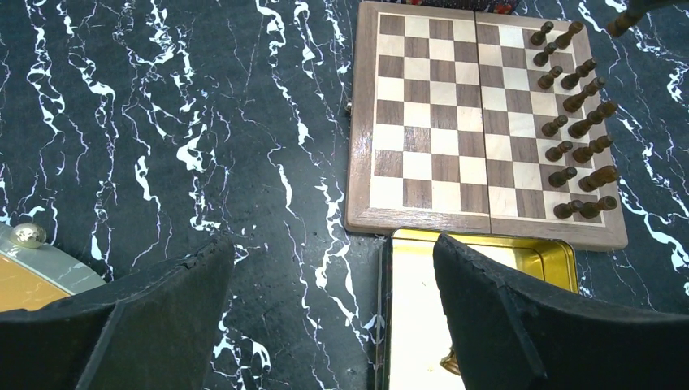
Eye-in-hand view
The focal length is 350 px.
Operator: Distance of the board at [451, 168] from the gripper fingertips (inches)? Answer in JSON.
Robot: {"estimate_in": 9.9}
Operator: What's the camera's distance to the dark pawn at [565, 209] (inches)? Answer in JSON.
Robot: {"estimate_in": 13.7}
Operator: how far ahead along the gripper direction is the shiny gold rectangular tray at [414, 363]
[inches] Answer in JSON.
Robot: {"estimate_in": 0.3}
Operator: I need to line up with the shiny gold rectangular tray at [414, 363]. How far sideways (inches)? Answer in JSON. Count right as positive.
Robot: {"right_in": 2.9}
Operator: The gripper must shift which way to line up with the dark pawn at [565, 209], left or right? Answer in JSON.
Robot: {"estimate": "right"}
